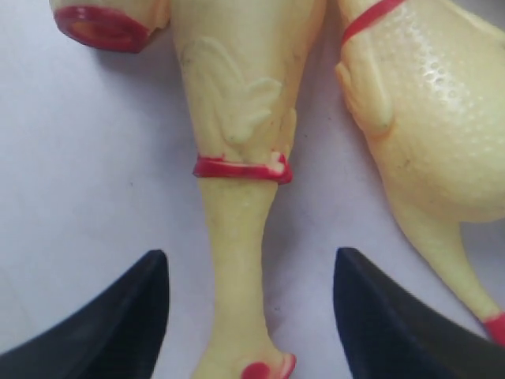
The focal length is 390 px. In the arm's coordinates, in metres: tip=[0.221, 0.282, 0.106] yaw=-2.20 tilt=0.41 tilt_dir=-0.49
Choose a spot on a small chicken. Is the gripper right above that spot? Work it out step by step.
Small chicken: pixel (421, 66)
Where the gripper would land: (256, 246)
Offset right in the picture ≈ 0.076 m
Offset up in the picture ≈ 0.086 m
Picture right, in the arm's axes = (cos(yaw), sin(yaw)) = (cos(-2.20), sin(-2.20)) = (-0.589, -0.808)
Picture up, in the arm's axes = (-sin(yaw), cos(yaw)) = (0.808, -0.589)
Move = offset right * picture right + offset up * picture up = 0.076 * (-0.589, -0.808) + 0.086 * (0.808, -0.589) = (0.025, -0.112) m
Goal = tip + move = (0.221, 0.282) + (0.025, -0.112) = (0.246, 0.170) m
Distance to move = sqrt(0.025^2 + (-0.112)^2) = 0.115 m
Lined up (within 0.02 m)? 0.115 >= 0.02, so no
